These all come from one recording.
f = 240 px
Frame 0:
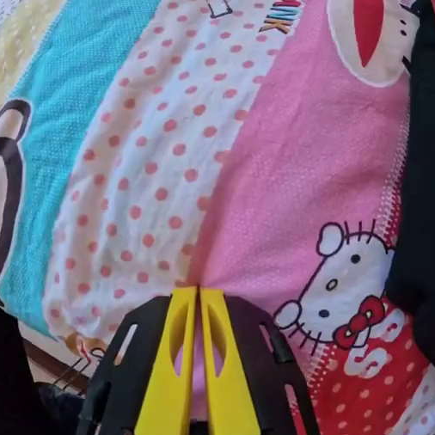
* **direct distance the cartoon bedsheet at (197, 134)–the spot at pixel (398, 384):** 0.289 m
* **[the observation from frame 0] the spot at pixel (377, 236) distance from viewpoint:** 0.169 m
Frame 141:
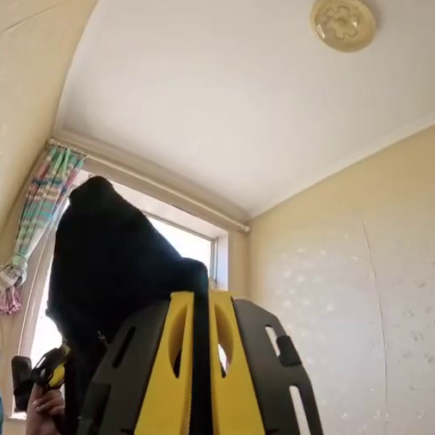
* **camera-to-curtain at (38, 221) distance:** 1.835 m
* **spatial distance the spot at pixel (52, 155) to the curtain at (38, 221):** 0.856 m
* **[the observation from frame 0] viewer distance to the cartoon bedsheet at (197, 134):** 0.195 m
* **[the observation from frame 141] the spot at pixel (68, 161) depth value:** 2.334 m
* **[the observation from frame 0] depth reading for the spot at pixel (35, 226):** 0.202 m
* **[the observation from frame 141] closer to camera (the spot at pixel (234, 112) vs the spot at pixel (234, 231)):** The spot at pixel (234, 112)
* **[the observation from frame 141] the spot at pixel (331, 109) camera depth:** 2.400 m
